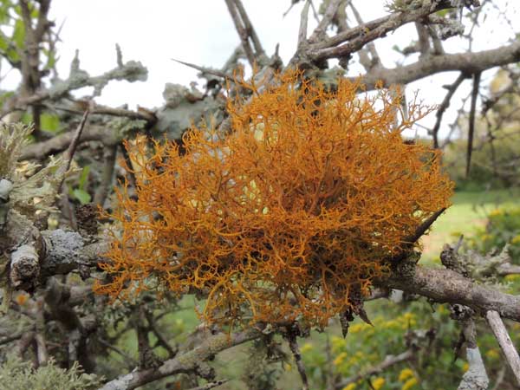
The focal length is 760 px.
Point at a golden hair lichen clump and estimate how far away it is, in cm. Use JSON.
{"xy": [277, 204], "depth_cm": 13.9}
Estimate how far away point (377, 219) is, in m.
0.14
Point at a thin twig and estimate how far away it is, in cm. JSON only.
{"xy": [472, 120], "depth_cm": 21.7}
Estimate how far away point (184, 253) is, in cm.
13.9
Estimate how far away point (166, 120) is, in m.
0.21
